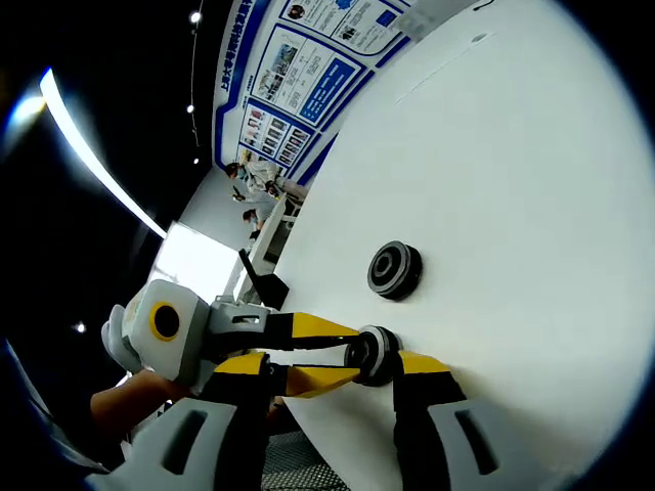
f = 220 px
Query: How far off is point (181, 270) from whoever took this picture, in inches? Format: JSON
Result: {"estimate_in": 129}
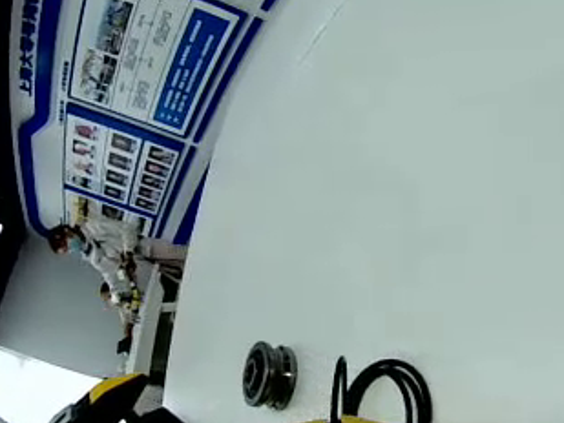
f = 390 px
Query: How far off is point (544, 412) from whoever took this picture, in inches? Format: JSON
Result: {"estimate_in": 3}
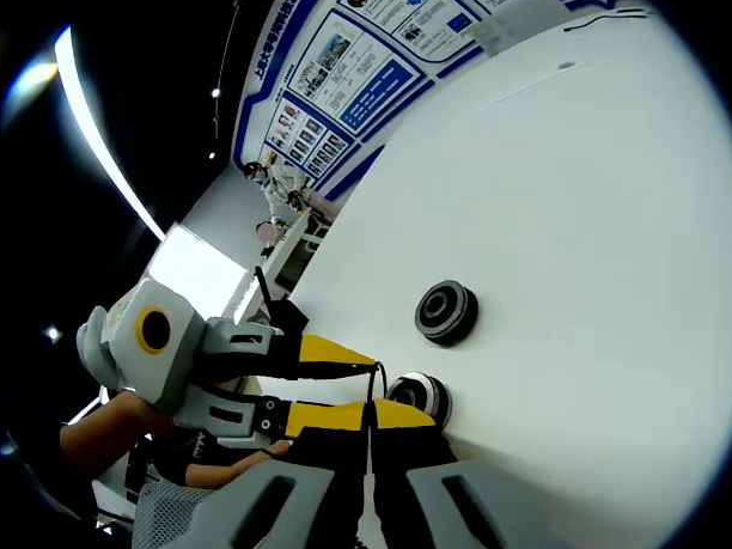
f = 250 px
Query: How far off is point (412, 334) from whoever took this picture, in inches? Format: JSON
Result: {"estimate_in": 8}
